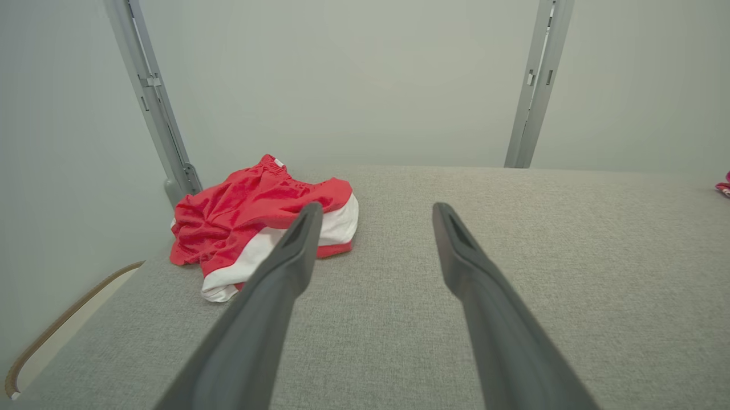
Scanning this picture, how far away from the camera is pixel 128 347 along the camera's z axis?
221 millimetres

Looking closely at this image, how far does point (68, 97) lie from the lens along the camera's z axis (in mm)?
487

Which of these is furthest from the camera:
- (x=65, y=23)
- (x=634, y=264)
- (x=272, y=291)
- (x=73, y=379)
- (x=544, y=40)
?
(x=544, y=40)

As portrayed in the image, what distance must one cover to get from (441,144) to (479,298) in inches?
29.50

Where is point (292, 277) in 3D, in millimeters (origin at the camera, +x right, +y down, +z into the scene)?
(-20, 22, 77)

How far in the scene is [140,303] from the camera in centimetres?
26.3

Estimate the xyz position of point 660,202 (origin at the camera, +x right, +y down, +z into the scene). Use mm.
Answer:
(410, 8, 365)

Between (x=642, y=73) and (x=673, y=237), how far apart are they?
0.585 meters

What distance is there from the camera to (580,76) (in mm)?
660

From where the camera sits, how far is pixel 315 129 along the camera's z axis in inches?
31.05

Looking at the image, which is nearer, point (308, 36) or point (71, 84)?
point (71, 84)

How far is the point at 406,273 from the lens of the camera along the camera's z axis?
10.62 inches

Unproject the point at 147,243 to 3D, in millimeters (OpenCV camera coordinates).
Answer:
(-539, 117, 674)

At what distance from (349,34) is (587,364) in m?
0.725

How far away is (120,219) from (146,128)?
0.232 m

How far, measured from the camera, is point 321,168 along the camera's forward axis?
20.04 inches

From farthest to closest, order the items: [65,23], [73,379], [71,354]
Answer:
[65,23] → [71,354] → [73,379]

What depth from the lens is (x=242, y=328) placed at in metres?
0.060

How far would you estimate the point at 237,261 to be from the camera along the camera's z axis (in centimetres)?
26.2

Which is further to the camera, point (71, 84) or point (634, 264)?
point (71, 84)

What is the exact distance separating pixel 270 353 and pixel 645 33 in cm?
95.1

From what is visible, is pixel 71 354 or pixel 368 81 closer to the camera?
pixel 71 354

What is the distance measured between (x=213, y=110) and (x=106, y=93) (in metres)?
0.251
